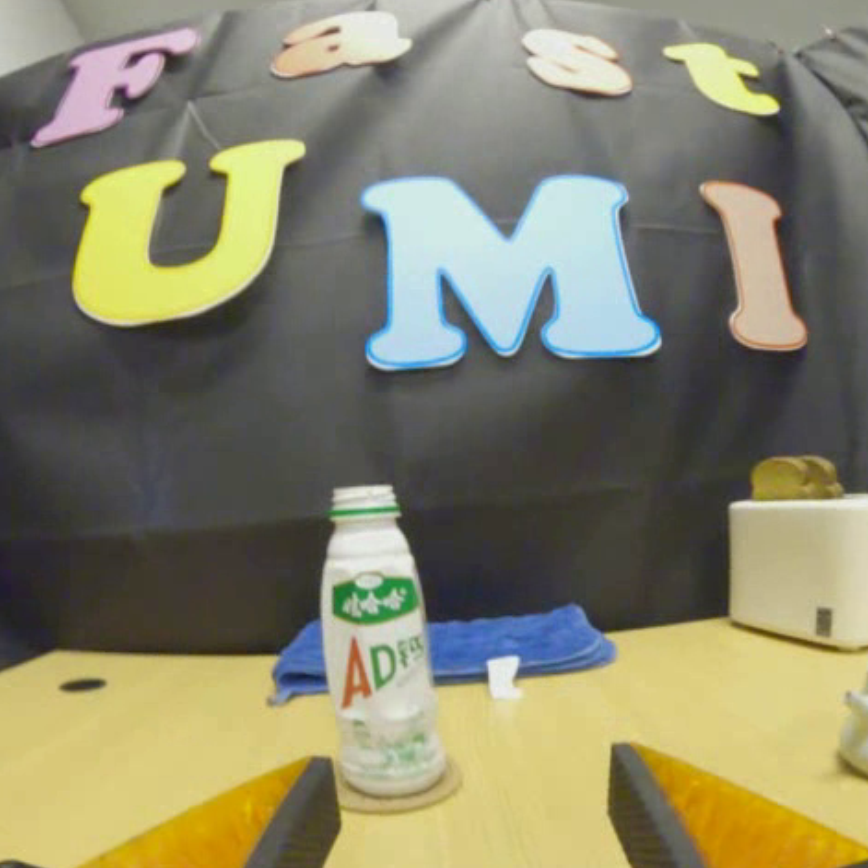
To be at the round coaster at (358, 802), must the toaster at (826, 553) go farther from the camera or closer to it?

closer

Is the toaster at (826, 553) supposed to come closer to the camera or go farther from the camera to get to the bottle at (375, 621)?

closer

Would the gripper, opening to 100 millimeters, be too small for the bottle at (375, 621)? Write 1 for yes and 0 for no.

0

Direction in the image for moving the toaster at (826, 553) to the round coaster at (358, 802)? Answer up or down.

down

Which is it in the photo: is the bottle at (375, 621) to the left or to the right of the toaster at (826, 553)?

left

Which horizontal direction in the frame leads the round coaster at (358, 802) to the toaster at (826, 553)?

right

